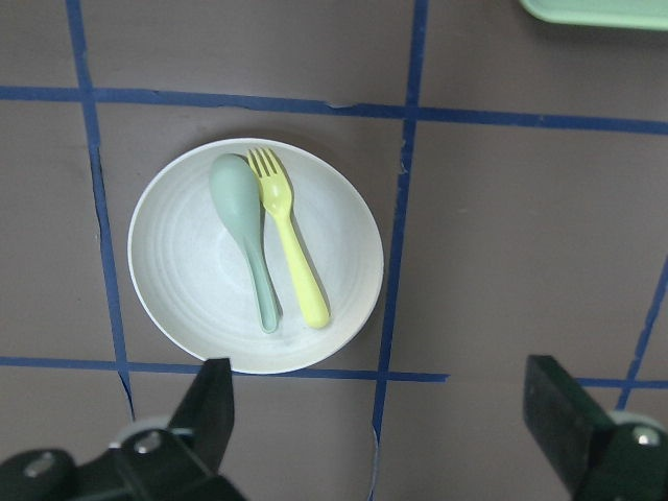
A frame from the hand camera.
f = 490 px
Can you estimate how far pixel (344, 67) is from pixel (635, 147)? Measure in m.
about 0.236 m
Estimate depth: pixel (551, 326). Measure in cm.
about 44.3 cm
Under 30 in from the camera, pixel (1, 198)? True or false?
true
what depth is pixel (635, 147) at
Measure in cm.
about 38.3 cm
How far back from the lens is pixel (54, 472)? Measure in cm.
about 9.0 cm
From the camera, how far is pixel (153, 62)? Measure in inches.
about 13.8 in
